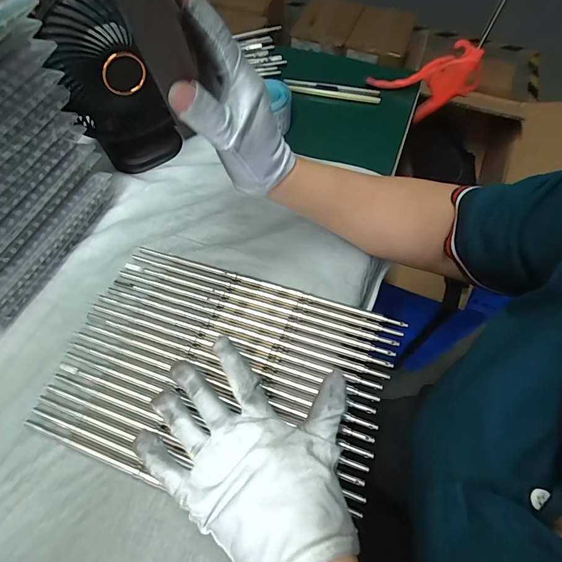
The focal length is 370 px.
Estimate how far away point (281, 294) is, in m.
0.345
